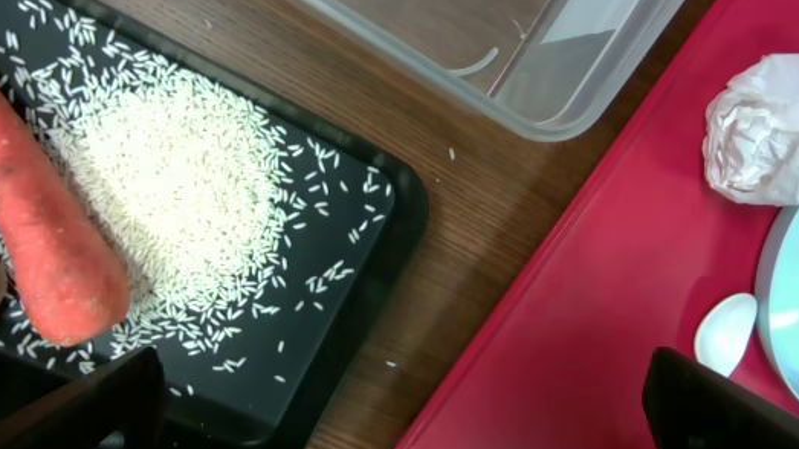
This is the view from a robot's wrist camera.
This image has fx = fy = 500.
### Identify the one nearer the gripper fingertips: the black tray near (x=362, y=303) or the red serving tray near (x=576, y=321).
The black tray

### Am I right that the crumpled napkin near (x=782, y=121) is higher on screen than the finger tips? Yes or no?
Yes

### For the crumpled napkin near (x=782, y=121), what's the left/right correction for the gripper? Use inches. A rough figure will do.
7 inches right

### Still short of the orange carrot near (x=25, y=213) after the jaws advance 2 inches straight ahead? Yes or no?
Yes

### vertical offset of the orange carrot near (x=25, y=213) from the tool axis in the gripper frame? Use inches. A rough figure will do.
1 inch down

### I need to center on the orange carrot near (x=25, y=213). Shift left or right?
Left

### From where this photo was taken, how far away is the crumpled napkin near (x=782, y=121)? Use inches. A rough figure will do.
10 inches

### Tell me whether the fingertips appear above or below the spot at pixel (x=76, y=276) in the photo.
Below

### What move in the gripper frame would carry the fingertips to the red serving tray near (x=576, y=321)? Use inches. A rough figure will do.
4 inches right / 4 inches down / 6 inches forward

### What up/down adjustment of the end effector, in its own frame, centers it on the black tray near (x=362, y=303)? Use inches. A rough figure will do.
4 inches down

